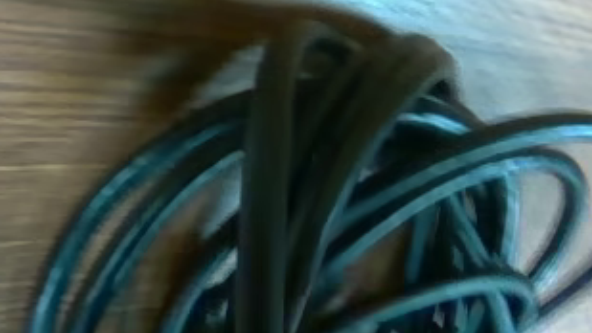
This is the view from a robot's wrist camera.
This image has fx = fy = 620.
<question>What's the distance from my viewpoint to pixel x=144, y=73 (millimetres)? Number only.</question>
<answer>106</answer>
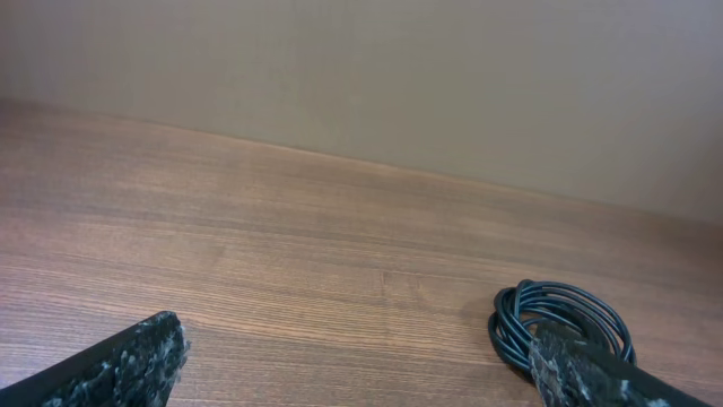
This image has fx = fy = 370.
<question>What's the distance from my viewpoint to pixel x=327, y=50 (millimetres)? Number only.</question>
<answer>542</answer>
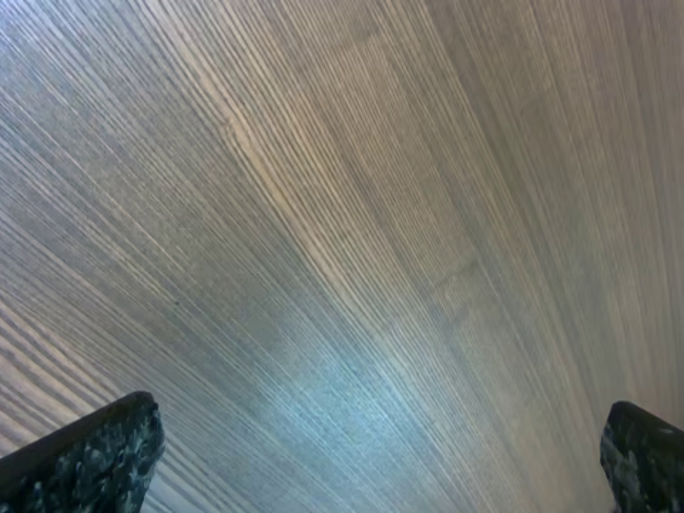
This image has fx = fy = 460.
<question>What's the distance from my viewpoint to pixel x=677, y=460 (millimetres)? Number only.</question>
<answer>68</answer>
